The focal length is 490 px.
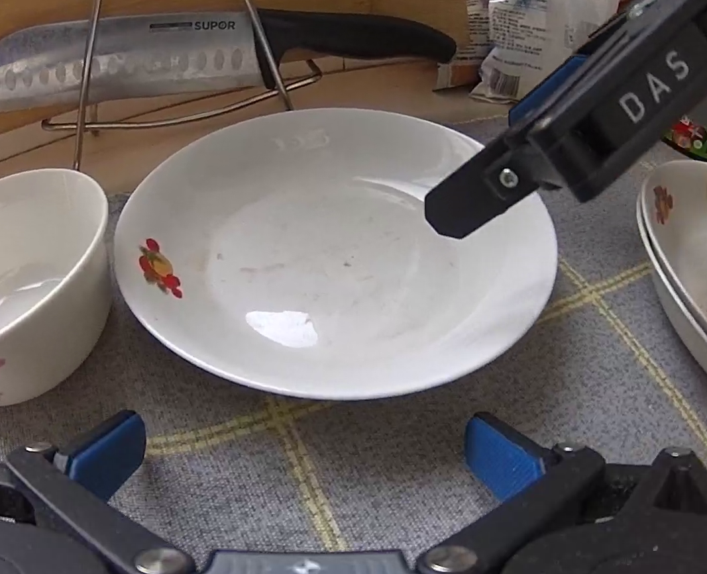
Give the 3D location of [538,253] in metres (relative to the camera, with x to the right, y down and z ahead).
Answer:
(0.072, -0.013, 0.183)

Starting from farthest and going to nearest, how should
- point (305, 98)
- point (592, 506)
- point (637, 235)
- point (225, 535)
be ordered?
point (305, 98) → point (637, 235) → point (225, 535) → point (592, 506)

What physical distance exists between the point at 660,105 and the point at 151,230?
0.619 feet

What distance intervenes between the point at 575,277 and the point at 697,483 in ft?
0.510

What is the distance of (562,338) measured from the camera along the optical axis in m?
0.191

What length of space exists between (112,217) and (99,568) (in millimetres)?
221

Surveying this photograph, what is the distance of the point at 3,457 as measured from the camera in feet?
0.461

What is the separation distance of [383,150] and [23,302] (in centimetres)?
19.4

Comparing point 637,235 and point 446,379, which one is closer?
point 446,379

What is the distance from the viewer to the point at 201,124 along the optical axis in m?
0.303

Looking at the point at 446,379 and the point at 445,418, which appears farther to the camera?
the point at 445,418

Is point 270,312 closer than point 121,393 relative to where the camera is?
No

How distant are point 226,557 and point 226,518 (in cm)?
8.8

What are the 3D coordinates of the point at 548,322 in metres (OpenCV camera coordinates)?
(0.083, 0.014, 0.197)

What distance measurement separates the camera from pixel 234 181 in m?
0.236

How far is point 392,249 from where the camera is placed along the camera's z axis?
21.8 centimetres

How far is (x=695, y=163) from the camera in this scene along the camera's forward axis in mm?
229

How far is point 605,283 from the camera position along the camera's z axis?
215 millimetres

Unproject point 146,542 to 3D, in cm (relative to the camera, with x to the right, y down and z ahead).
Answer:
(-3.0, 3.8, 6.1)

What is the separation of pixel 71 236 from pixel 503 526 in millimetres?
194

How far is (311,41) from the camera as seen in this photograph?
25.1 cm

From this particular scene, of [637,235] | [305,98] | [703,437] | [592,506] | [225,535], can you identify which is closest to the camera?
[592,506]

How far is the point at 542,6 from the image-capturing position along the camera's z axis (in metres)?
0.308
